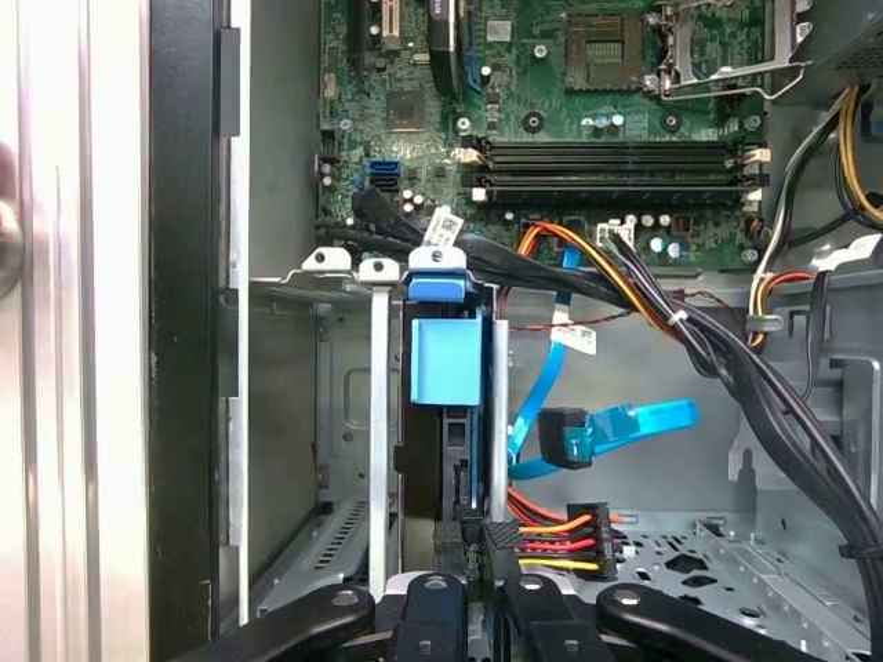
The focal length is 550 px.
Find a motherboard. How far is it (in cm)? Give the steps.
Location: (516, 113)
Edges: (322, 132), (763, 136)
Apparent span = √((763 - 322)² + (136 - 132)²) = 441 px
True span ≈ 24.0 cm
Depth = focal length × true span / apparent span = 550 × 24.0 / 441 = 29.9 cm
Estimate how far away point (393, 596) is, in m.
0.112
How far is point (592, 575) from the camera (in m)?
0.169
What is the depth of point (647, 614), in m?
0.103
